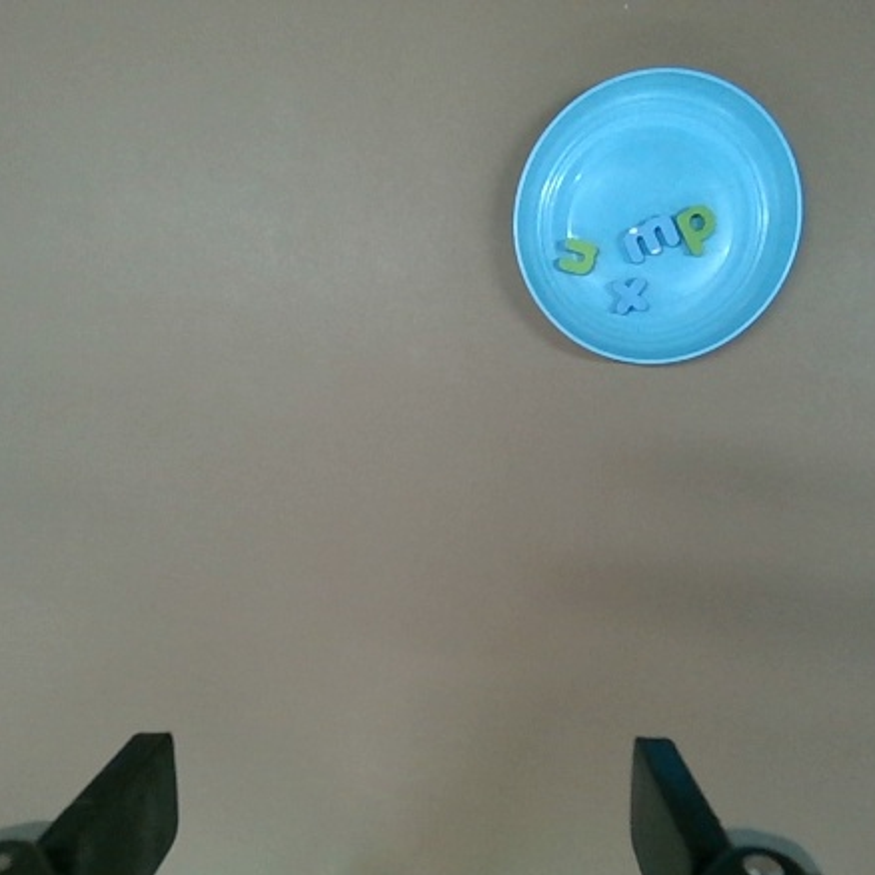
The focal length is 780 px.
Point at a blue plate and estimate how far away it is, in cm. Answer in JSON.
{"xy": [656, 220], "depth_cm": 55.5}
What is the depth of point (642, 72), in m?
0.52
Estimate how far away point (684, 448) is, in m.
0.60
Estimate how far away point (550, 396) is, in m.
0.60
